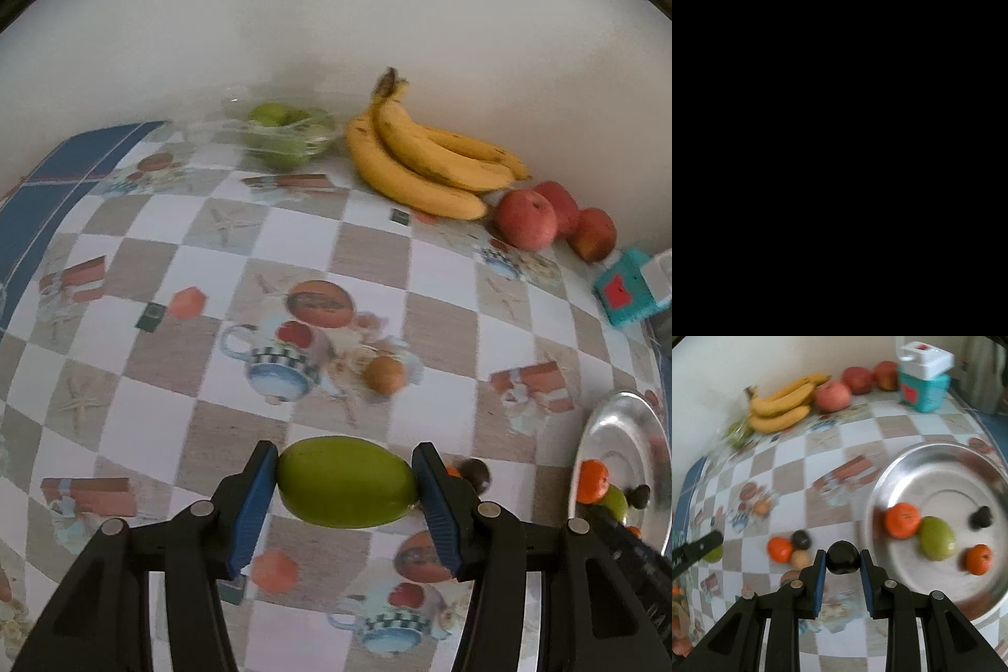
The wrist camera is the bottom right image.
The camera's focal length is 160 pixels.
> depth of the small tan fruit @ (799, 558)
175mm.
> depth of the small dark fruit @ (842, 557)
107mm.
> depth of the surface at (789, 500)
234mm.
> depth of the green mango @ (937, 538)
133mm.
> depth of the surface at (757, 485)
268mm.
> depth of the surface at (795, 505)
228mm.
